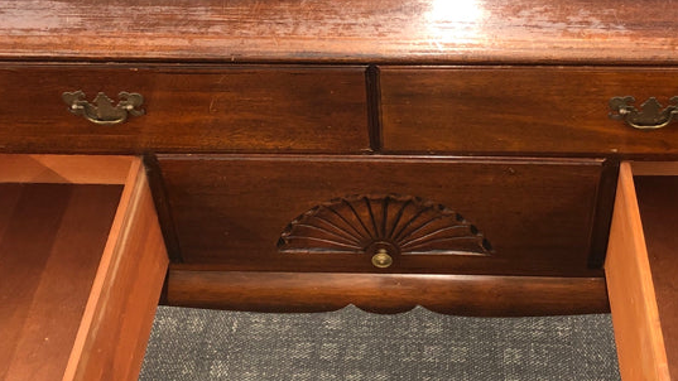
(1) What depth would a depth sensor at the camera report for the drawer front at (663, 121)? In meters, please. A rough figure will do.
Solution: About 1.8 m.
